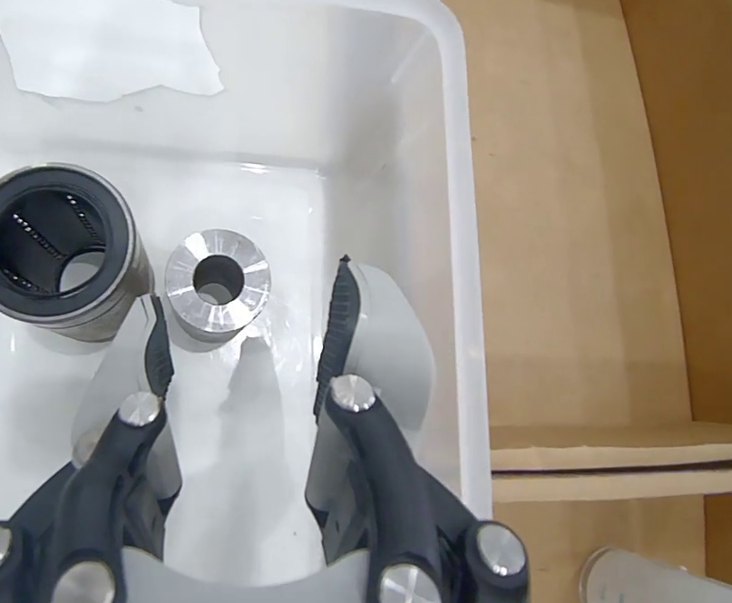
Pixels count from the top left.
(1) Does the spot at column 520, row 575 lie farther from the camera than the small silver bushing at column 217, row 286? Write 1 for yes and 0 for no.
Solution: 0
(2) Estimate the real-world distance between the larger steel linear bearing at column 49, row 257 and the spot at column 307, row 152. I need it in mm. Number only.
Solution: 130
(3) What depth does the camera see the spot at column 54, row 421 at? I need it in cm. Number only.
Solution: 16.2
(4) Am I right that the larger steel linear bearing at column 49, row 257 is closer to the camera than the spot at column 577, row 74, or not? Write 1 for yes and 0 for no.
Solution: 1
